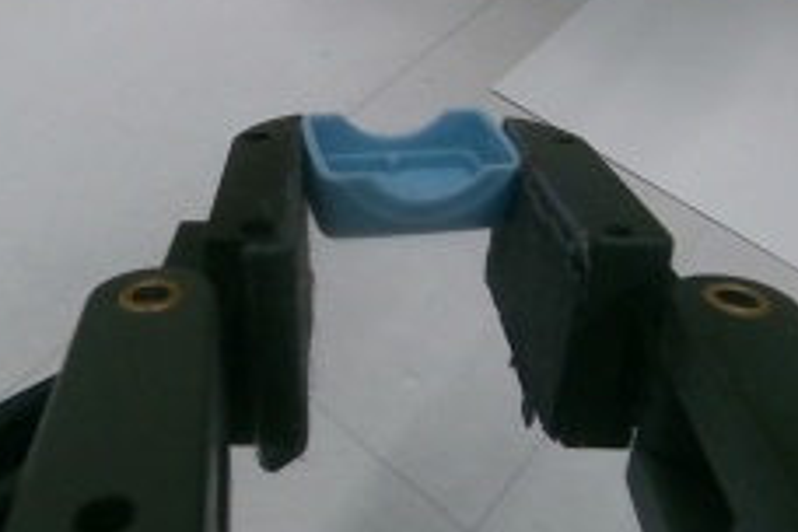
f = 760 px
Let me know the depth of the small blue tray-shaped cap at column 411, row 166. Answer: 4.2 in
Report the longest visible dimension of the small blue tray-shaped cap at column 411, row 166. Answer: 1.1 in
